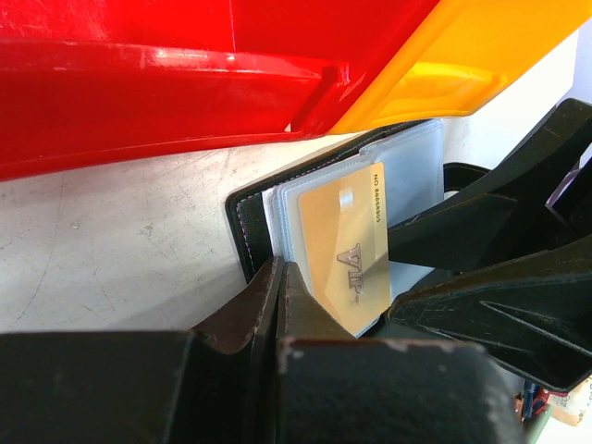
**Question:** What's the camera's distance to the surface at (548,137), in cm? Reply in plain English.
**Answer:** About 17.5 cm.

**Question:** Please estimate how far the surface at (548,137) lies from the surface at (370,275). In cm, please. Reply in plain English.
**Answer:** Roughly 10.9 cm in a straight line.

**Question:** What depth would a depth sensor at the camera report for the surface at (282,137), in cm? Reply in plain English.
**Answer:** Somewhere near 10.0 cm.

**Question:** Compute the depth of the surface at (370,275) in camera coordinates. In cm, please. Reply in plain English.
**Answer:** I'd estimate 18.9 cm.

